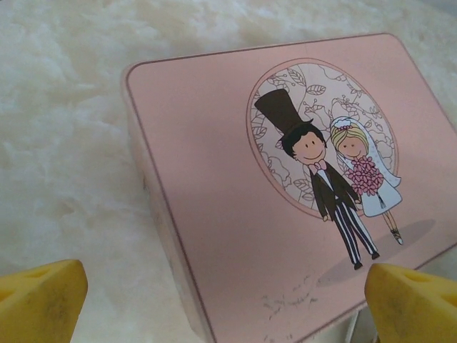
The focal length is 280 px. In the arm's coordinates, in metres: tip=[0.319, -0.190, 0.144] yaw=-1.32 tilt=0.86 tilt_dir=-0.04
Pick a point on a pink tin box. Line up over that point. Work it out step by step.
Pink tin box: pixel (297, 163)
Where the gripper would land: (194, 276)
Gap right in the image ≈ 0.061 m
Gap up in the image ≈ 0.066 m
Image right, in the arm's axes = (cos(yaw), sin(yaw)) = (cos(-1.32), sin(-1.32)) = (0.248, -0.969)
Image up, in the arm's axes = (-sin(yaw), cos(yaw)) = (0.969, 0.248)
Move = gap right × image right + gap up × image up = 0.061 × (0.248, -0.969) + 0.066 × (0.969, 0.248) = (0.079, -0.043) m
New position = tip + move = (0.319, -0.190) + (0.079, -0.043) = (0.398, -0.233) m
Distance to move = √(0.079² + (-0.043)²) = 0.090 m
Lined up before moving (within 0.02 m)? 0.090 ≥ 0.02, so no
